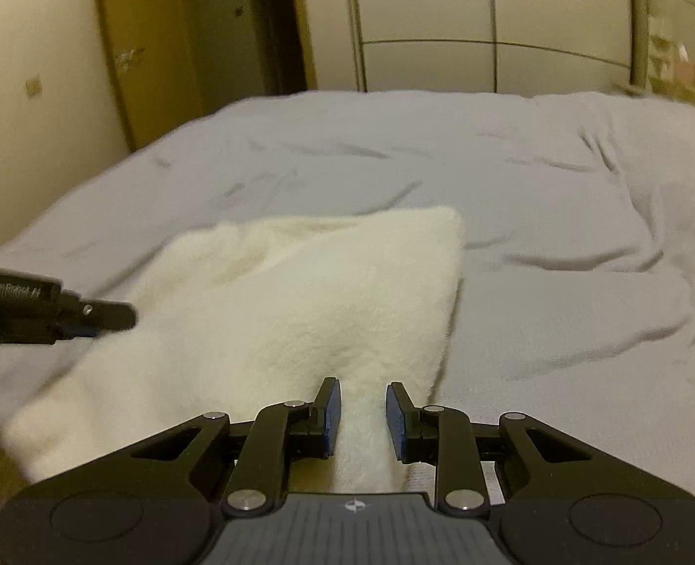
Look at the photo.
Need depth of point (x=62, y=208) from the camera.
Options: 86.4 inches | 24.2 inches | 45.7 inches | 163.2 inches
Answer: 24.2 inches
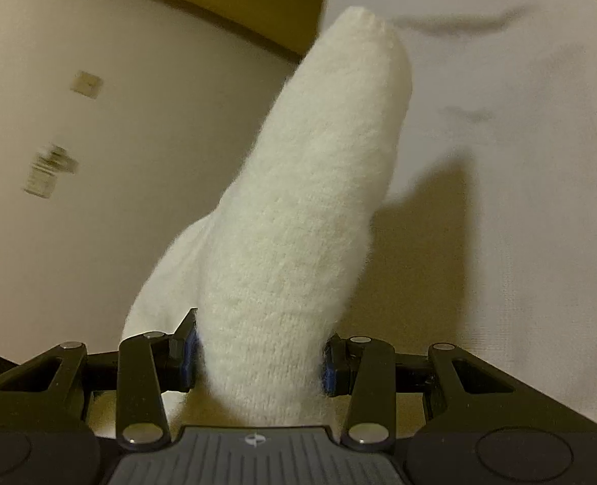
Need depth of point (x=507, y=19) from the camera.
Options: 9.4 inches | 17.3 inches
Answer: 9.4 inches
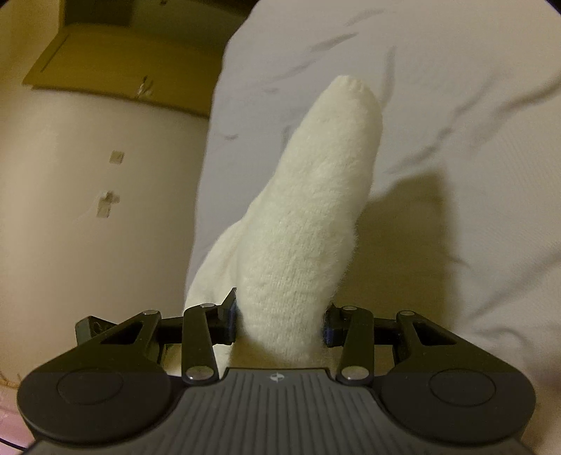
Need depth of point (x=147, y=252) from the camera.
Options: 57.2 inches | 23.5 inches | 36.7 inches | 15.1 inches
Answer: 57.2 inches
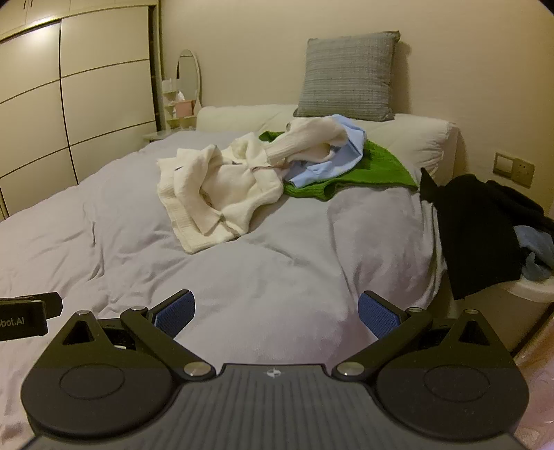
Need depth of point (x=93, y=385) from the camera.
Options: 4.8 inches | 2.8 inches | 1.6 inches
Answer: 1.6 inches
